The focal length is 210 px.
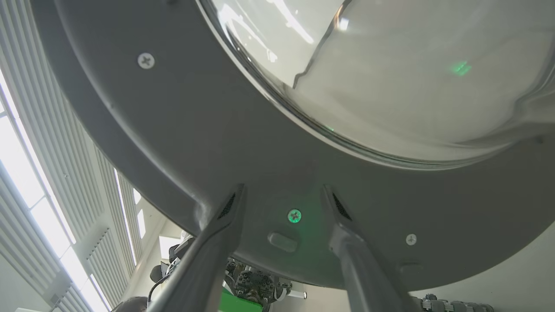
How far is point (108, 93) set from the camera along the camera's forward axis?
0.314ft

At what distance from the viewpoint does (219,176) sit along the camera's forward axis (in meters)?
0.11

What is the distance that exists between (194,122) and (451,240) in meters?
0.16

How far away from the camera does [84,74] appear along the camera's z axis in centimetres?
9.1

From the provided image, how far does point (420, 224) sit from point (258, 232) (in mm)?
89

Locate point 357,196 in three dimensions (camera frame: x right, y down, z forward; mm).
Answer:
(46, 23, 119)

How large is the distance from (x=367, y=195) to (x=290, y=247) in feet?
0.17

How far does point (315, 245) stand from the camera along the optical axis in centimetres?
10.9

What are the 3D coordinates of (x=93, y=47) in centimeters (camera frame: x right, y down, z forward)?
(-8.2, -4.9, 9.2)

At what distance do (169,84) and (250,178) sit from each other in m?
0.06

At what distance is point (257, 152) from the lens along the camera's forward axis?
0.11 metres

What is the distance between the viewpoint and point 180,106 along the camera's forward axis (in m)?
0.10

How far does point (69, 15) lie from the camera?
89 millimetres

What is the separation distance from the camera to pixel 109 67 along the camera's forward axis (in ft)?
0.31

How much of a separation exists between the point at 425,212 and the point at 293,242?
0.08m

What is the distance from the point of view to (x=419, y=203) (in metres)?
0.12

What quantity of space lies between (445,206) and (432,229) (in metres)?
0.02

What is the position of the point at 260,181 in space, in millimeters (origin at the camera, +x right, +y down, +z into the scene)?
(-8, 14, 110)
